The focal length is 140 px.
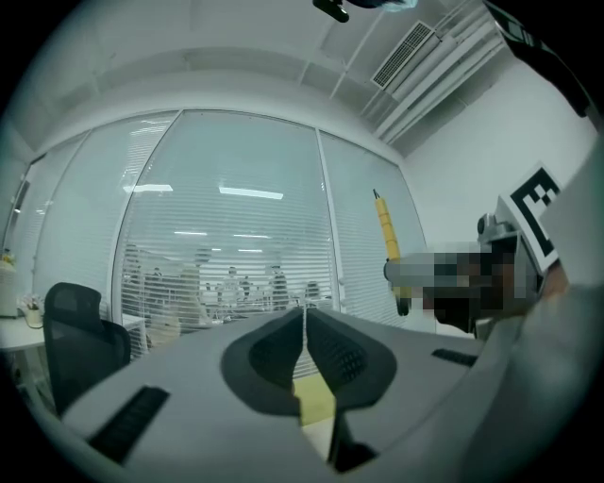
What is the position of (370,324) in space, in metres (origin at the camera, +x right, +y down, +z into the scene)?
(0.040, 0.050, 0.073)

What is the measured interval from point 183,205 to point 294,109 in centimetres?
115.4

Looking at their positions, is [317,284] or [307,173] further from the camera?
[307,173]

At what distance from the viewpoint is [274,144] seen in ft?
2.54

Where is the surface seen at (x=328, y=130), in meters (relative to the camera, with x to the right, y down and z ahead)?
(0.217, -0.920, 1.003)

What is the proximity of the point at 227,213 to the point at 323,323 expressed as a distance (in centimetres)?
62.3

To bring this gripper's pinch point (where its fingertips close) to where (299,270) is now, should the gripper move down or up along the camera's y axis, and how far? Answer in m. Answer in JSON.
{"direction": "down", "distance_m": 0.079}

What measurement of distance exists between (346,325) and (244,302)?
544 millimetres

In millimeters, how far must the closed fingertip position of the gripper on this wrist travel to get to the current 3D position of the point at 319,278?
557

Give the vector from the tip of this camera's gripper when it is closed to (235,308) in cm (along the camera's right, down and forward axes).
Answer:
(-27.1, 21.4, 38.5)

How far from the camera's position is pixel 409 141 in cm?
137.5

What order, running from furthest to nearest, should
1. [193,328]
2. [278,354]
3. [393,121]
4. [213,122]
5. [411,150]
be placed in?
[411,150]
[393,121]
[213,122]
[193,328]
[278,354]

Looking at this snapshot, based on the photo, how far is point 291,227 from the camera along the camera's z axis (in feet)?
2.18

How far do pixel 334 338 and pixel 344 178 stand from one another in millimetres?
987

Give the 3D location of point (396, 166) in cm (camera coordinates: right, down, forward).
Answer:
(104.2, -82.6, 130.6)

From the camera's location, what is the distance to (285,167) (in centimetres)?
75.3

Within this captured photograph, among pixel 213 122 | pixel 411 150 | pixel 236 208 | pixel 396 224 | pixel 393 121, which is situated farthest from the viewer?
pixel 411 150

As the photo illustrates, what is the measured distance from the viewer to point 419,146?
1247mm

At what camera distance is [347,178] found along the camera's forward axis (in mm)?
905

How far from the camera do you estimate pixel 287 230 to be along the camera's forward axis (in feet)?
2.15

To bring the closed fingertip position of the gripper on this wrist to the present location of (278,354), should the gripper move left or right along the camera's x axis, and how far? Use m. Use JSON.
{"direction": "left", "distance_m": 0.022}

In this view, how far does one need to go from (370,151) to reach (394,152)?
22.54 inches

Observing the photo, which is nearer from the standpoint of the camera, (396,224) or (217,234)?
(217,234)

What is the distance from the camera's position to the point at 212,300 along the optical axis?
47.1cm

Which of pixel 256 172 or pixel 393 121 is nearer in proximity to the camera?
pixel 256 172

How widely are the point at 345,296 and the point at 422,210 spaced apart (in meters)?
1.29

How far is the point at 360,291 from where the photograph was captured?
0.70 m
